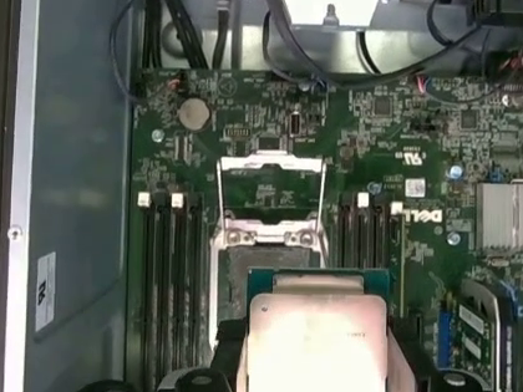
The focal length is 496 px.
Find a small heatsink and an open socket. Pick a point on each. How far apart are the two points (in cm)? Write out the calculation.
Small heatsink: at (512, 215), depth ≈ 31.6 cm
Open socket: at (270, 197), depth ≈ 32.1 cm
Offset in the image plane ≈ 15.6 cm
Depth offset = 32.1 - 31.6 = 0.5 cm
Total distance = sqrt(offset in the image plane^2 + depth offset^2) = sqrt(15.6^2 + 0.5^2) = 15.6 cm
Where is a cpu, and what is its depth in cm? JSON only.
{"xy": [318, 348], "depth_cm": 14.9}
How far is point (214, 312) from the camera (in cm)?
31.5
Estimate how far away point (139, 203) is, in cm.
30.1
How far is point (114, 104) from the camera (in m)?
0.292
